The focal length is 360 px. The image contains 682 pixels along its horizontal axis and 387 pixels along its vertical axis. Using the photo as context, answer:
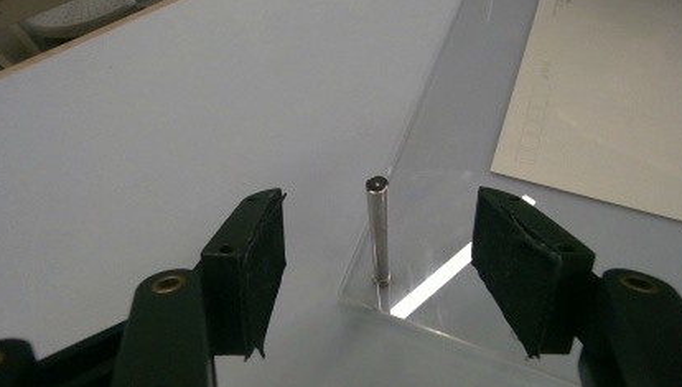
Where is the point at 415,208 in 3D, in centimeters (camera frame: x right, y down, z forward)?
(3.6, 0.7, 17.0)

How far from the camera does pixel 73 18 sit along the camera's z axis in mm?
1389

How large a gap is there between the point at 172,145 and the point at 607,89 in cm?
25.2

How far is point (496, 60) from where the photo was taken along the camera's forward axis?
0.725 ft

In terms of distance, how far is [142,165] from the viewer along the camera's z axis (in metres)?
0.210

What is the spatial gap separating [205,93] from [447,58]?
161 millimetres

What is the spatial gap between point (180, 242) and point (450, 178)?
0.137 metres

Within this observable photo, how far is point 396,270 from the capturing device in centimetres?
15.4

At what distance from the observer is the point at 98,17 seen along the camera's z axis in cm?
139.7

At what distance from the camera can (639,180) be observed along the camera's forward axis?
0.162 meters

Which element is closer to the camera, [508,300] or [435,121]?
[508,300]

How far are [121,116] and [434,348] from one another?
0.238 meters

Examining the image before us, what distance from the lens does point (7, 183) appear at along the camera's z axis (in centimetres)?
21.6

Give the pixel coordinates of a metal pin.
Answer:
(378, 231)

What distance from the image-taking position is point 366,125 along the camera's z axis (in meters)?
0.204

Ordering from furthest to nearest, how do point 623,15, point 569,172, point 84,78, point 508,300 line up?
1. point 84,78
2. point 623,15
3. point 569,172
4. point 508,300

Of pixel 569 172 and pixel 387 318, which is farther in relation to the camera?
pixel 569 172

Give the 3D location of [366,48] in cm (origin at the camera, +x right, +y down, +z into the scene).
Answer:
(1.8, -9.9, 24.5)
